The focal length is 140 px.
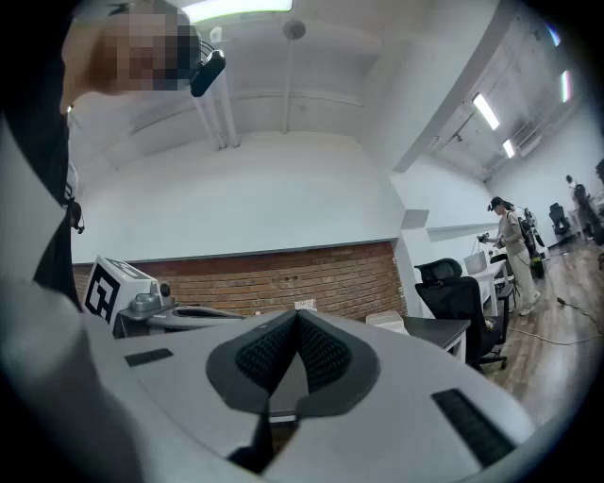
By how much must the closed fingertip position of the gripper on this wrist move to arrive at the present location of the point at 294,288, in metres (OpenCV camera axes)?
(-0.046, 0.351, 1.070)

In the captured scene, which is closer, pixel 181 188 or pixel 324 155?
pixel 181 188

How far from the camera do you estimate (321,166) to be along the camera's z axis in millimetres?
1509

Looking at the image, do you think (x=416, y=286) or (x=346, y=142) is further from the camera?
(x=346, y=142)

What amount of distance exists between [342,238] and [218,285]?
1157 millimetres

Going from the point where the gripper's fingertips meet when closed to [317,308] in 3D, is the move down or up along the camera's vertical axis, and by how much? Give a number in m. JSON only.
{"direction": "down", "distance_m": 0.517}

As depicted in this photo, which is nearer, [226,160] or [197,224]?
[197,224]

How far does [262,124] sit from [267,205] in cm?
129.8

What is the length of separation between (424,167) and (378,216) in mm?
1803

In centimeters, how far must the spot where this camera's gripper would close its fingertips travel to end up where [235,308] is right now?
121.2

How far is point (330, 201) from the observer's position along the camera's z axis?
4.417ft

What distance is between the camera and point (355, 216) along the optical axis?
1.320m

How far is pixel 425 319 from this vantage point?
0.674 meters

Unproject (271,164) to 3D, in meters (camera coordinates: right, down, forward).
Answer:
(-0.328, -0.838, 1.445)

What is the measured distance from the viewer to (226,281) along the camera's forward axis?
3.708ft

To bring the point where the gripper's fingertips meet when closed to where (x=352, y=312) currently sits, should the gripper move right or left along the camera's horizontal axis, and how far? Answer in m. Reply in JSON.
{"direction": "right", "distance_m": 0.461}

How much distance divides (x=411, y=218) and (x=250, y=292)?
1.680 m

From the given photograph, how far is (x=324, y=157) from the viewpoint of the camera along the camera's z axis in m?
1.580

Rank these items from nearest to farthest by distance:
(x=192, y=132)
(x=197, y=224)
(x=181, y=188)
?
(x=197, y=224), (x=181, y=188), (x=192, y=132)

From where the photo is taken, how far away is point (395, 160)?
50.51 inches

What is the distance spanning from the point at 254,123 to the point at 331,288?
2197 mm

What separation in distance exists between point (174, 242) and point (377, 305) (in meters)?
1.974

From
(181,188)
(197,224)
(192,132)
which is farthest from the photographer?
(192,132)

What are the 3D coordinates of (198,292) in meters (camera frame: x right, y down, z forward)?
(-0.904, 0.461, 1.062)

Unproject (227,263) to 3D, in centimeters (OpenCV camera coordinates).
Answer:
(-65.1, 20.5, 118.2)

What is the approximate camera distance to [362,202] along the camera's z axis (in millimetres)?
1393

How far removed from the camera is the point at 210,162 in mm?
1397
